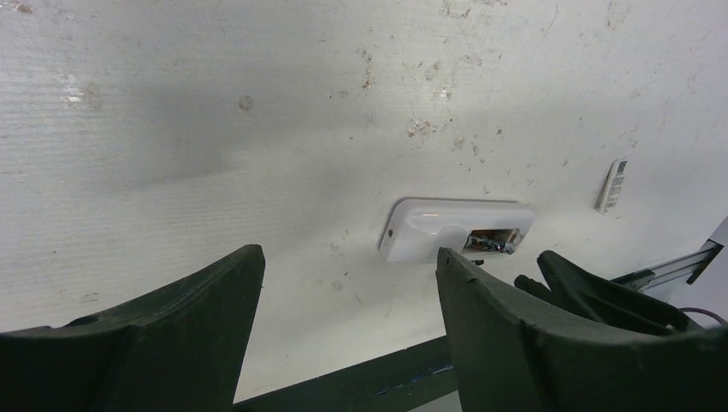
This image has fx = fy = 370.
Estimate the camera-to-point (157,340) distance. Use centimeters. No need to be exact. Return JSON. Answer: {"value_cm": 7}
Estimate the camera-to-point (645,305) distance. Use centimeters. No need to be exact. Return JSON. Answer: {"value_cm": 21}
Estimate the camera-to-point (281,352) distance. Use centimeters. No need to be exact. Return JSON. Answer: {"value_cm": 28}
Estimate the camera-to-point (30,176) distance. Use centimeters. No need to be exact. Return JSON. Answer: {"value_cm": 15}
